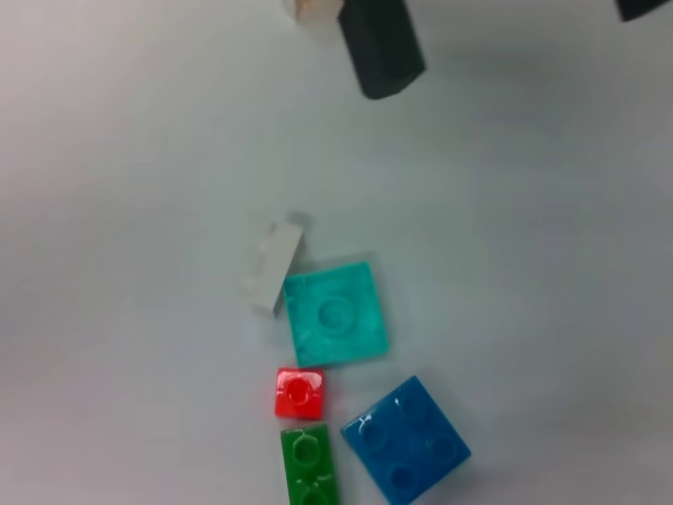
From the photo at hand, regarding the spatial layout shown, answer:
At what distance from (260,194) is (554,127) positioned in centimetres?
11.8

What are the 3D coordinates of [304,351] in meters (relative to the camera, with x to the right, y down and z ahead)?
(-0.013, 0.033, 0.217)

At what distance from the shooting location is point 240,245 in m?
0.234

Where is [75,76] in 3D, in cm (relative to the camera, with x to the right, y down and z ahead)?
(-10.5, -7.0, 25.2)

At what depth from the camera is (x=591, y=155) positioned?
0.249m

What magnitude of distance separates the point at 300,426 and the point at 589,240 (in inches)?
4.96

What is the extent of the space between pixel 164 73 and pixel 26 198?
0.071 metres

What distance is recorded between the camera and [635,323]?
23.1 centimetres

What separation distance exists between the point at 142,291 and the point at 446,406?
0.376 ft

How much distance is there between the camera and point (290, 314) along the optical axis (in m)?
0.220

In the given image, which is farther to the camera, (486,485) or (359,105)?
(359,105)

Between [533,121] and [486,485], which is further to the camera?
[533,121]

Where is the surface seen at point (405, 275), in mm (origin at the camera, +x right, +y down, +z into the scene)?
(23, 7, 233)

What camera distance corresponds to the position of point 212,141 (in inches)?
9.67

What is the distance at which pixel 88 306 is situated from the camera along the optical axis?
226mm

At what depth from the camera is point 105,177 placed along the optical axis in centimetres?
24.0

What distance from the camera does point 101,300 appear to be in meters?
0.227

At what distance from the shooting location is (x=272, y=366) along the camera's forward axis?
0.730ft

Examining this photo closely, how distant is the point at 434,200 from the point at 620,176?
0.073 metres

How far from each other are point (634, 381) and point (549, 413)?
33mm
